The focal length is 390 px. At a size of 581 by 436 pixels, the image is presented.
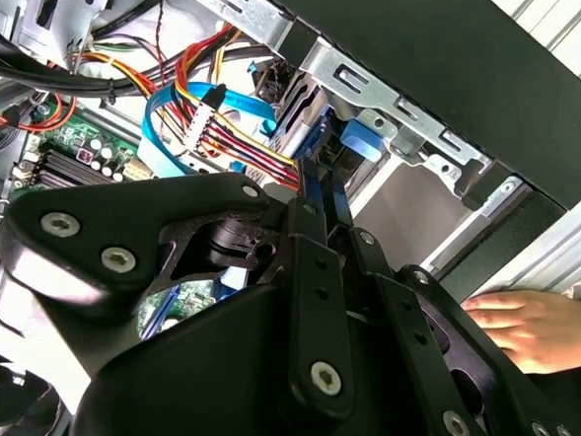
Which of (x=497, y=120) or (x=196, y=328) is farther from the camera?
(x=497, y=120)

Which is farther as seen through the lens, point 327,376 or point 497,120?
point 497,120

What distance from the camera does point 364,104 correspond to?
0.137m

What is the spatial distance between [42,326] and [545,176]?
16.5 cm

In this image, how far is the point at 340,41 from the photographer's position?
121mm

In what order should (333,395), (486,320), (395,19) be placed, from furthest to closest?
(486,320), (395,19), (333,395)

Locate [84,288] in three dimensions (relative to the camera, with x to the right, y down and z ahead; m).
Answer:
(-0.035, 0.012, 0.065)

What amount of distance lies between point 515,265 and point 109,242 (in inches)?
16.54

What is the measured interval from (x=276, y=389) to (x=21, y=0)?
286 millimetres

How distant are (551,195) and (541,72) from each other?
0.165 ft

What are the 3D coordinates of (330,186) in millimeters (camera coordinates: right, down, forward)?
(15, -12, 149)

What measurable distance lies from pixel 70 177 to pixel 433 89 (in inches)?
11.25

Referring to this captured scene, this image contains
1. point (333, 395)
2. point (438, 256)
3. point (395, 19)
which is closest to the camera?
point (333, 395)

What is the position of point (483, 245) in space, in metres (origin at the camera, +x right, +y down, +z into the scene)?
(0.081, 0.011, 0.164)

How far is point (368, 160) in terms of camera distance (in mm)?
165

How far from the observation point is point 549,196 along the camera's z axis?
0.152 m

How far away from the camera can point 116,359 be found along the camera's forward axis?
6.1 centimetres

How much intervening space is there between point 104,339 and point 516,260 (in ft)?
1.372

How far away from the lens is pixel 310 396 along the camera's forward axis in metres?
0.061

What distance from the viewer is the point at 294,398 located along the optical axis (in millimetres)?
61

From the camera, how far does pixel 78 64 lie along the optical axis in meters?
0.226

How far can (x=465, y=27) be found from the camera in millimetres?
120
